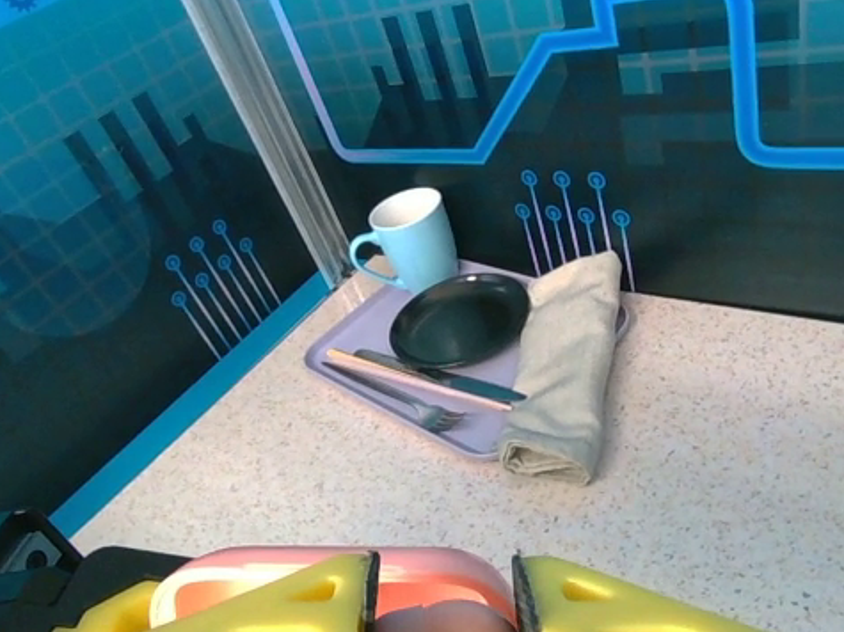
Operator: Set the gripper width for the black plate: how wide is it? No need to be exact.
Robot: 14 cm
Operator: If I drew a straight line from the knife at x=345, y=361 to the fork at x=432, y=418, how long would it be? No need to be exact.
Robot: 15 cm
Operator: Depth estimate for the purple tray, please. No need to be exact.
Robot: 60 cm
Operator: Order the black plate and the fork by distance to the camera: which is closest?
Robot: The fork
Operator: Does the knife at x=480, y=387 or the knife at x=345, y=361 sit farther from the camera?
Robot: The knife at x=345, y=361
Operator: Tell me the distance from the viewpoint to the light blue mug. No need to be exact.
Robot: 74 cm
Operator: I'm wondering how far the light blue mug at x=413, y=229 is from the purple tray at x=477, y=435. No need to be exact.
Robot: 25 cm
